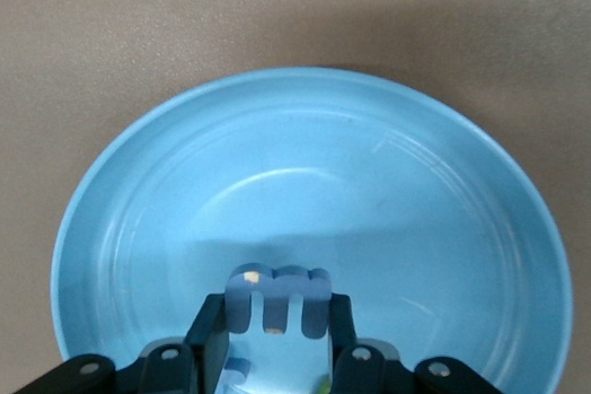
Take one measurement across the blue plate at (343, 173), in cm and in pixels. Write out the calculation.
Real size ≈ 17.8 cm
Edge pixels: (73, 199), (564, 258)
Apparent size = √((564 − 73)² + (258 − 199)²) = 495 px
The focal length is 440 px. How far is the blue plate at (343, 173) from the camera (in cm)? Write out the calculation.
Depth = focal length × real size / apparent size = 440 × 17.8 / 495 = 15.8 cm
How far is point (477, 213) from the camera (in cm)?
16.9
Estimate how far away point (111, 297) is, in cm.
18.7
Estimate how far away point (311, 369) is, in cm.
19.8
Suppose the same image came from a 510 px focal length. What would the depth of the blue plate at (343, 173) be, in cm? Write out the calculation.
Depth = focal length × real size / apparent size = 510 × 17.8 / 495 = 18.3 cm
